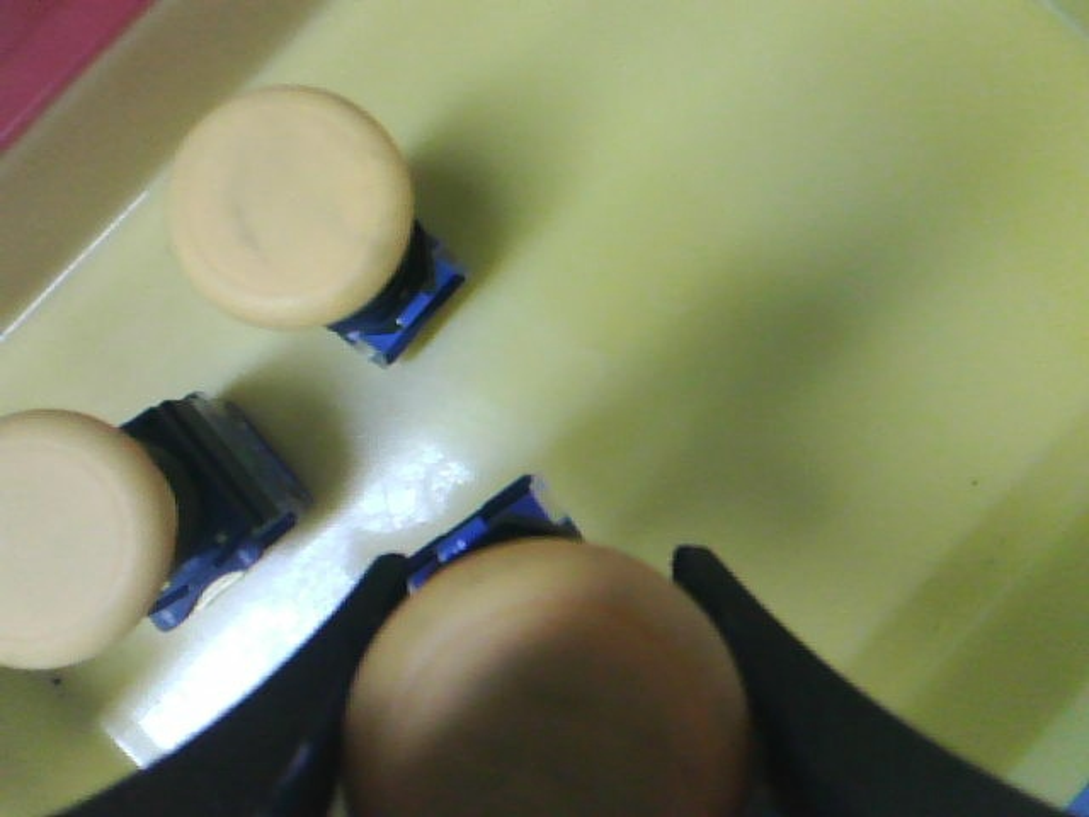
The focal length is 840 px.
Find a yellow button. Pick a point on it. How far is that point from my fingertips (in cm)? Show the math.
Where the fingertips would meet: at (561, 618), depth ≈ 11.7 cm
Yellow button: at (89, 511), depth ≈ 12.7 cm
Forward = object depth - fingertip depth = 12.7 - 11.7 = 1.0 cm
Right of the fingertips ≈ -7.1 cm
Down from the fingertips ≈ -1.3 cm
Distance = √(forward² + right² + down²) = √(1.0² + (-7.1)² + (-1.3)²) = 7.3 cm
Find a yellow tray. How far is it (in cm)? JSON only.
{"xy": [769, 314], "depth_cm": 20.4}
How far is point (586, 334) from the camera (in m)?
0.205
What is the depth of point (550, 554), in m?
0.088
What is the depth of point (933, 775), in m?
0.065
